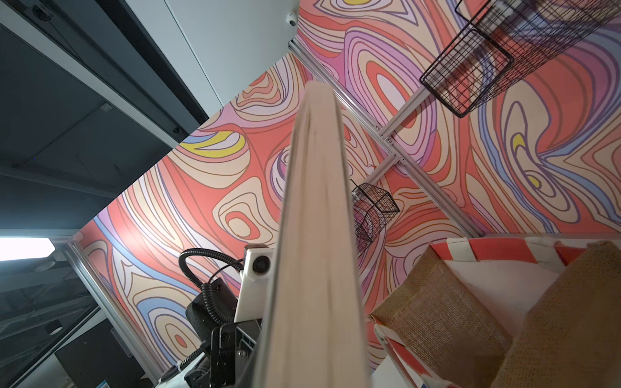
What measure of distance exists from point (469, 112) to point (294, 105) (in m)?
0.55

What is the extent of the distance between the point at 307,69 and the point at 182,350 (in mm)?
1013

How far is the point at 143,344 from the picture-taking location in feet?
2.19

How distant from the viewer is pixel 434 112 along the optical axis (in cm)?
61.0

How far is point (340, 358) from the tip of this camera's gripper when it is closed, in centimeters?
4.1

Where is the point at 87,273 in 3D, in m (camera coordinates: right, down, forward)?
(-0.673, 0.236, 0.687)

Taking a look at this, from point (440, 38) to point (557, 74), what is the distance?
0.21 meters

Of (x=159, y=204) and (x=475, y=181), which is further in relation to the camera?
(x=159, y=204)

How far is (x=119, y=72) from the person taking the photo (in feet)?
6.14

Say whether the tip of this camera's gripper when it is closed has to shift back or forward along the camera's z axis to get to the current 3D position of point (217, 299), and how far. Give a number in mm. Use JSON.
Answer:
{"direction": "forward", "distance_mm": 209}

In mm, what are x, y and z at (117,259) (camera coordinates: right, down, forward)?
(-602, 203, 716)

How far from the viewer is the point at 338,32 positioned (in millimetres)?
684

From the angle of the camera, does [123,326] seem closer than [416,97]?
No

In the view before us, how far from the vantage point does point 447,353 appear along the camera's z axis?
1.178 feet

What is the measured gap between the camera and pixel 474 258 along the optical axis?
365mm

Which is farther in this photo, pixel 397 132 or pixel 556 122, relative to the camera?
pixel 397 132

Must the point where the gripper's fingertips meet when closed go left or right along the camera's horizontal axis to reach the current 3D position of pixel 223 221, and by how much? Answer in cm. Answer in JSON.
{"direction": "left", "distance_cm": 26.5}

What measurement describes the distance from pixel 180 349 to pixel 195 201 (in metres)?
0.44

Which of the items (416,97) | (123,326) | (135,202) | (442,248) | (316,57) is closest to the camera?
(442,248)

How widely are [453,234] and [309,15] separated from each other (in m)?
0.87

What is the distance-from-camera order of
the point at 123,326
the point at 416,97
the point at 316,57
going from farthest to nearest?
1. the point at 316,57
2. the point at 123,326
3. the point at 416,97

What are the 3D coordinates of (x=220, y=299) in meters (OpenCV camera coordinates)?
(-0.112, 0.139, 0.306)

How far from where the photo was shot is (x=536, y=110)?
0.44 metres

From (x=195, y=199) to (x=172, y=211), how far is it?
0.278 feet

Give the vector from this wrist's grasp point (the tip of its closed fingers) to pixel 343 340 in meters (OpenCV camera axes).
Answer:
(0.011, -0.014, -0.037)

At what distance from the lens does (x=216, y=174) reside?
30.81 inches

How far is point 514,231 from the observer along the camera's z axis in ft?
2.12
